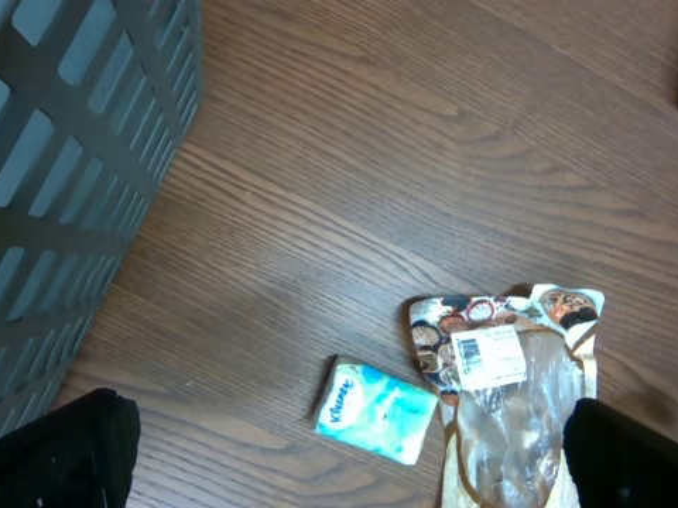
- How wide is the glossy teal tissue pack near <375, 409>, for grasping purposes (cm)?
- 5.2 cm
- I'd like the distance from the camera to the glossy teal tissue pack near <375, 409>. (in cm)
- 30.9 cm
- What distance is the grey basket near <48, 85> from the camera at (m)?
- 0.125 m
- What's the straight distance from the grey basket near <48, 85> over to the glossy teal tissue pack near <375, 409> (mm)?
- 259 mm
